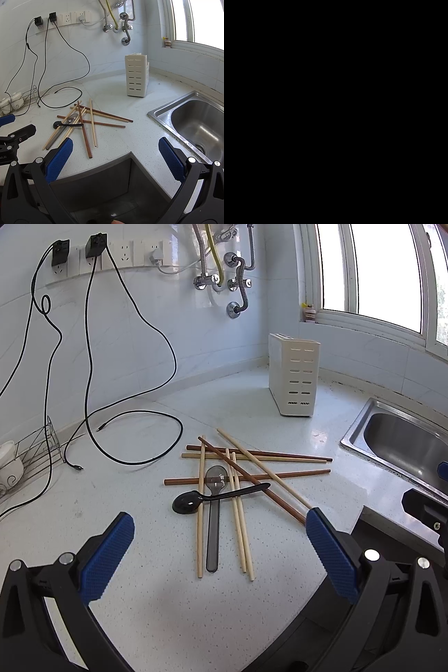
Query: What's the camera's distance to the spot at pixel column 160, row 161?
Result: Approx. 18.8 cm.
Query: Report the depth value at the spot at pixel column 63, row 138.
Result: Approx. 26.4 cm.
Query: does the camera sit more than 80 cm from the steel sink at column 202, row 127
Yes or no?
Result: No.
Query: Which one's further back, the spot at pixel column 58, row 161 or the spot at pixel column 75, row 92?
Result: The spot at pixel column 75, row 92.
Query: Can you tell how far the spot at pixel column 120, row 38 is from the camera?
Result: Approx. 60.3 cm.
